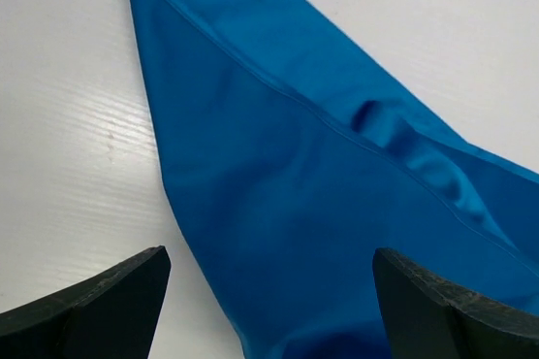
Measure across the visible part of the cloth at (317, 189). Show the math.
Actual size ~ 20.7 cm
Edge pixels: (228, 315), (396, 81)
Apparent size = sqrt((396 - 228)**2 + (315 - 81)**2) = 288 px
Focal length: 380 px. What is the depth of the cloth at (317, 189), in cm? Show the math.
Depth = focal length * actual size / apparent size = 380 * 20.7 / 288 = 27.3 cm
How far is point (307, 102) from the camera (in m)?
0.269
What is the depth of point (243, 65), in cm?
25.7
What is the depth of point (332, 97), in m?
0.274
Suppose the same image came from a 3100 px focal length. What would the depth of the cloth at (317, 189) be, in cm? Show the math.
Depth = focal length * actual size / apparent size = 3100 * 20.7 / 288 = 222.8 cm
